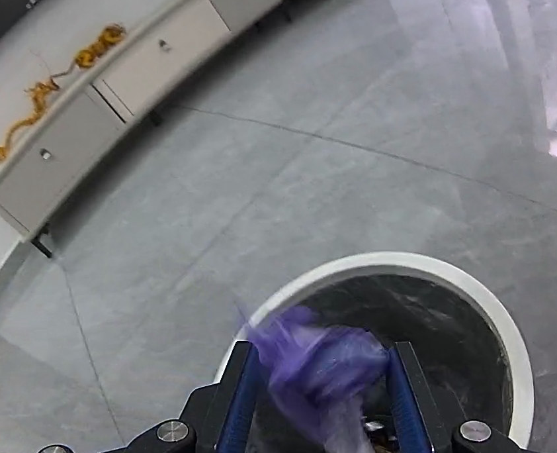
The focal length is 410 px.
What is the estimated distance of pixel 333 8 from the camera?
162.1cm

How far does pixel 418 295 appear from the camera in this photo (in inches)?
12.30

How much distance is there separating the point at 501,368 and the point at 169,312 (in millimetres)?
733

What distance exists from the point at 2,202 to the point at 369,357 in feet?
5.426

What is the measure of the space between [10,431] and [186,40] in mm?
1575

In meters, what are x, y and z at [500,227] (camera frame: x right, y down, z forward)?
(0.339, -0.002, 0.560)

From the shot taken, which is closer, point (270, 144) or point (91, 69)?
point (270, 144)

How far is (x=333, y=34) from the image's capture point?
1.409m

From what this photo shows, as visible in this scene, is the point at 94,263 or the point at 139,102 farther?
the point at 139,102

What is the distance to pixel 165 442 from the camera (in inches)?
2.74

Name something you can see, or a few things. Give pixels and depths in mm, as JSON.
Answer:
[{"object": "round white bin", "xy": [503, 328], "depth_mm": 227}, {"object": "crumpled purple plastic bag", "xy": [311, 367], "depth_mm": 104}]

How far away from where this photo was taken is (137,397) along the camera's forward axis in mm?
738

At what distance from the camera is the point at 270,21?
6.189ft

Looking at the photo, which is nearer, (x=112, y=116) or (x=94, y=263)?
(x=94, y=263)

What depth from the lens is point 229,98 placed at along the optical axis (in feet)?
4.783

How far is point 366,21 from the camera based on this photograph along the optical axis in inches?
53.19

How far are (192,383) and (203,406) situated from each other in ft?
2.177

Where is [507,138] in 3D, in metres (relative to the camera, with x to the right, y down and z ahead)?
(0.422, -0.171, 0.662)
